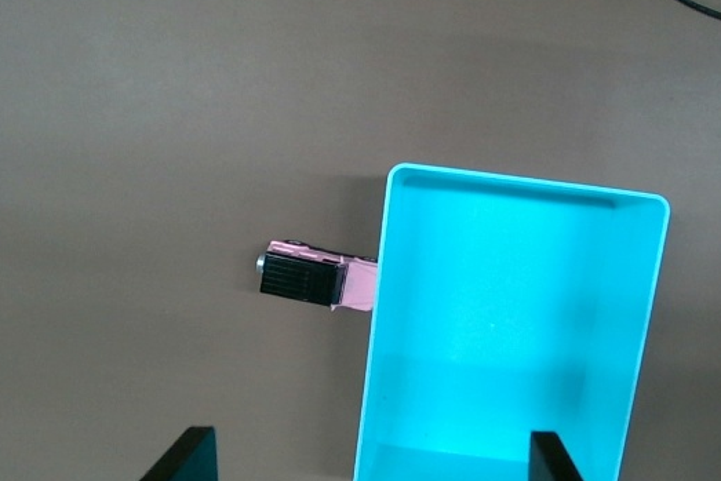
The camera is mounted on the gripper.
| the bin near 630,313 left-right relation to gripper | right |
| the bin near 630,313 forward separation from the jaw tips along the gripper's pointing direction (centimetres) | 29.9 |
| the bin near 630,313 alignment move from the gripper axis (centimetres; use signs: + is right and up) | (20.5, -3.4) |
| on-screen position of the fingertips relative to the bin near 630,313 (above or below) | below |
